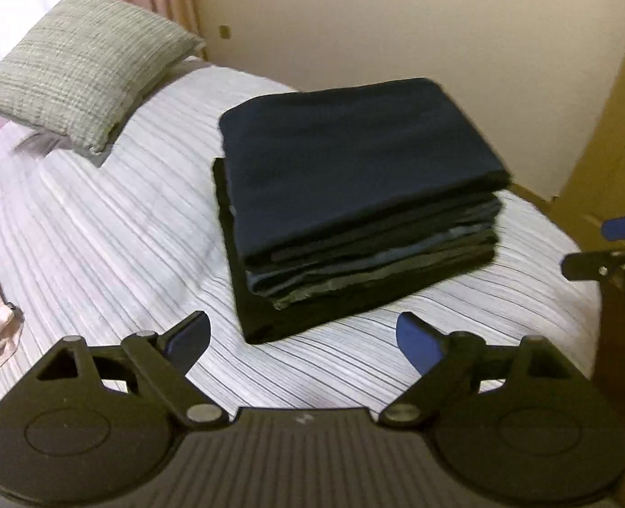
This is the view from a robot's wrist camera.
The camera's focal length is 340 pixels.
point x=405, y=209 distance from lens (centimetres) ... 30.0
point x=448, y=362 camera depth (centimetres) ... 7.9
more distant: point x=278, y=476 or point x=342, y=16 ... point x=342, y=16
Euclidean point x=278, y=476–point x=150, y=314 (centimetres) ... 38.9
point x=84, y=192 distance to camera (centimetres) ... 45.8
